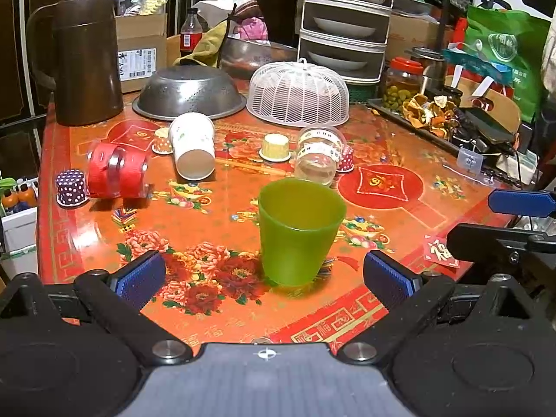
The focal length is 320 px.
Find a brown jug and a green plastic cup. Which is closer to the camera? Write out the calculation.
Brown jug: at (86, 63), depth ~ 51.9 cm
Green plastic cup: at (299, 232), depth ~ 24.0 cm
Compare the depths: 24.0 < 51.9
Answer: green plastic cup
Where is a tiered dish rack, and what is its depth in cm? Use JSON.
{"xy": [351, 2], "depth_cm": 64.6}
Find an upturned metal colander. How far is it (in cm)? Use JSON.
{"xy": [190, 93], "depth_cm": 61.6}
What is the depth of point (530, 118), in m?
0.77
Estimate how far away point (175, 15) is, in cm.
116.5
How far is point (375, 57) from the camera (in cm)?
76.3
